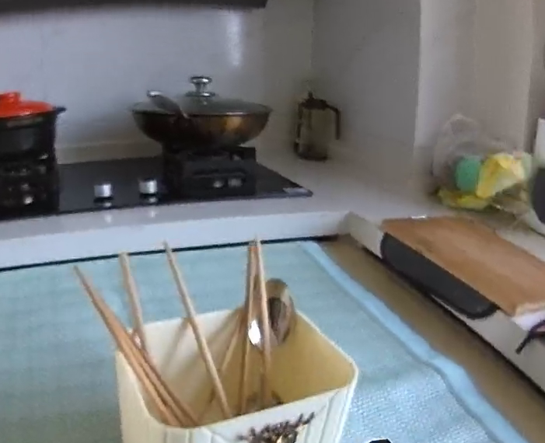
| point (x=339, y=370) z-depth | 36.0 cm. |
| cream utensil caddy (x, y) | (x=238, y=437) |
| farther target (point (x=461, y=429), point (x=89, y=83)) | Point (x=89, y=83). |
